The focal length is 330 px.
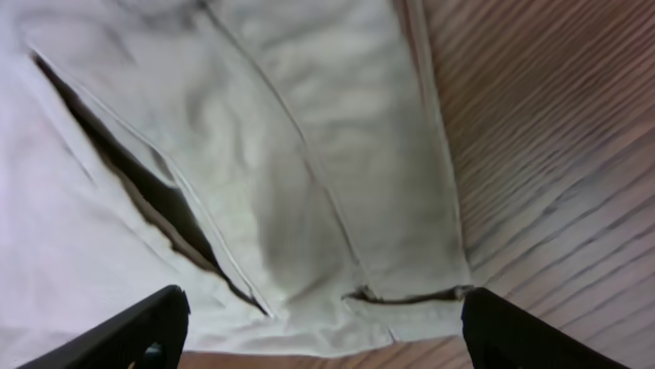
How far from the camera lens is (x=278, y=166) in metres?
0.170

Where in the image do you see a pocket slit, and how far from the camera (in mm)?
(154, 205), 204 mm

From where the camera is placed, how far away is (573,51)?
12.7cm

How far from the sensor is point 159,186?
7.71 inches

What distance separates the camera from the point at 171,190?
194 mm

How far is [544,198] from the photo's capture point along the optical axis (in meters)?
0.148

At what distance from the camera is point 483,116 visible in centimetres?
14.3

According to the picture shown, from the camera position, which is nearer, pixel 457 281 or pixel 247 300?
pixel 457 281

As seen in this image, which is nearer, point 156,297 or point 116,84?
point 156,297

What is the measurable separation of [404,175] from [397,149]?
14 millimetres

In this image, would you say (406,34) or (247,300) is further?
(247,300)

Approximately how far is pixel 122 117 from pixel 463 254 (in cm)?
20.0

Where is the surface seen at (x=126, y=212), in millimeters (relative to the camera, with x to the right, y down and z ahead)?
(-126, 19, 209)

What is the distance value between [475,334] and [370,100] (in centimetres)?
10.3

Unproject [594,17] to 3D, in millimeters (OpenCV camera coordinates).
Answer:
(100, -61, 122)

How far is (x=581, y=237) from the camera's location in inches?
5.89

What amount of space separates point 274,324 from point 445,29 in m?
0.181

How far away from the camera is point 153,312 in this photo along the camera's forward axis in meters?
0.077
